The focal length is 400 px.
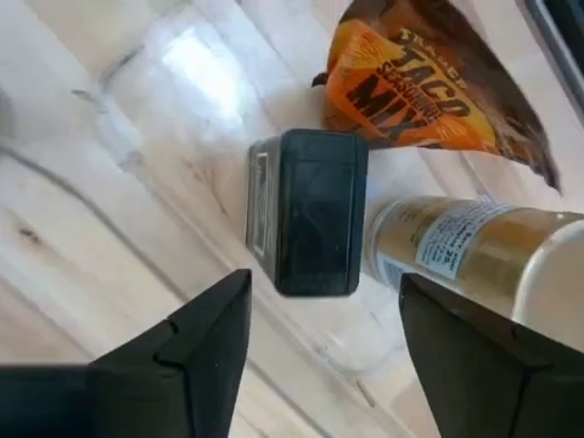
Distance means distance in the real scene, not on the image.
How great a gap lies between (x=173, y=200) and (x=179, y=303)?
56 mm

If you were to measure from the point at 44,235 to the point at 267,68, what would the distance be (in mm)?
140

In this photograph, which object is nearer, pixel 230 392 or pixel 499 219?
pixel 230 392

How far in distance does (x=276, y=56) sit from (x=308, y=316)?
0.480 feet

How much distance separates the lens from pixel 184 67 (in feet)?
0.649

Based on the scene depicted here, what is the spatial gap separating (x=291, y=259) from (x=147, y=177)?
0.345ft

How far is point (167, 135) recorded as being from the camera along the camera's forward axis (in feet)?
0.656

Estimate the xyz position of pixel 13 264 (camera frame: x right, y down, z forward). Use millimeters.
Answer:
(-136, 22, 191)

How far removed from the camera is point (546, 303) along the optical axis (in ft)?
0.417

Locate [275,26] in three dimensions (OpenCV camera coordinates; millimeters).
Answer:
(-9, -101, 206)

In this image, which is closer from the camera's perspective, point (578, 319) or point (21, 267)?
point (578, 319)

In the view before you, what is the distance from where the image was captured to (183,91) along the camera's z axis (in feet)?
0.654

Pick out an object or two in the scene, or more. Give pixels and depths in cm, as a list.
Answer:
- black-lidded jar (309, 213): 13.3 cm

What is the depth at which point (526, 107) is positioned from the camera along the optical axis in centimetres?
10.7

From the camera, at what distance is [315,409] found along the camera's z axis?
0.240 m

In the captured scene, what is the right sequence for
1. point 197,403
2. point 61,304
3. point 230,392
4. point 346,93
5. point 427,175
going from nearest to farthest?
point 197,403 → point 230,392 → point 346,93 → point 61,304 → point 427,175

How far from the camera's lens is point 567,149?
0.261 metres

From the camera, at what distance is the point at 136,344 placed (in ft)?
0.211
